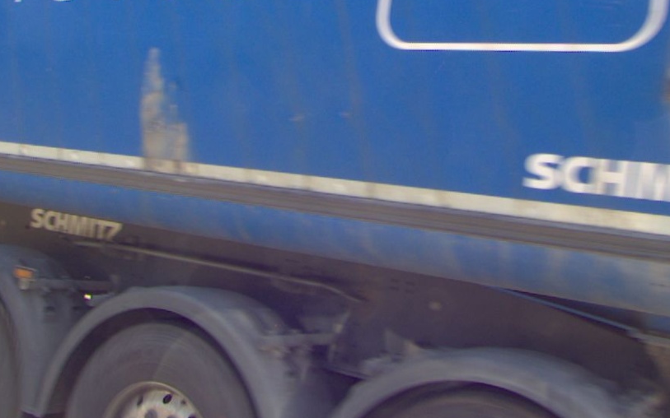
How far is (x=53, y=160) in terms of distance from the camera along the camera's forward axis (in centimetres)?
341

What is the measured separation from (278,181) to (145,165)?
0.63 metres

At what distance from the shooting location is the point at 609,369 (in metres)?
2.68

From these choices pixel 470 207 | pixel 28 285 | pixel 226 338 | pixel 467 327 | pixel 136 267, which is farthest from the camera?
pixel 28 285

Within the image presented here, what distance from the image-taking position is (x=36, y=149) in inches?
137

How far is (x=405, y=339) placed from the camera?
266 centimetres

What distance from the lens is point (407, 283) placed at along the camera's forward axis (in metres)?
3.08

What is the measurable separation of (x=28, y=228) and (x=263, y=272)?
5.22 feet

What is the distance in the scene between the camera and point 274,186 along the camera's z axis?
277cm

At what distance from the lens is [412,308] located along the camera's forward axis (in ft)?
9.93

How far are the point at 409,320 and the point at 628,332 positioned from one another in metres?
0.81

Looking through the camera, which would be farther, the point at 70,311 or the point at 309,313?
the point at 70,311

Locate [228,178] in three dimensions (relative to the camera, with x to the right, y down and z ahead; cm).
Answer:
(-39, -11, 293)

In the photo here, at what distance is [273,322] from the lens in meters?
3.51

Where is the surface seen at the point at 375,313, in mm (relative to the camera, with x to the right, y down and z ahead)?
(158, 399, 3223)

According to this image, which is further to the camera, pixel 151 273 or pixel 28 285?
pixel 28 285

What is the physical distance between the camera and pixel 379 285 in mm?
3191

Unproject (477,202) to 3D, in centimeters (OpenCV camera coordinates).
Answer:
(41, -2, 235)

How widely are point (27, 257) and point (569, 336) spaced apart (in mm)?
2715

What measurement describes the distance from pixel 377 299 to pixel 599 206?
1.13 meters

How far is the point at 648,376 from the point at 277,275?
1521 mm

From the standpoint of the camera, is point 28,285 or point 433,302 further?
point 28,285

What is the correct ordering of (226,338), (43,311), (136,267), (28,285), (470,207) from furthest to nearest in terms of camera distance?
(28,285) → (136,267) → (43,311) → (226,338) → (470,207)
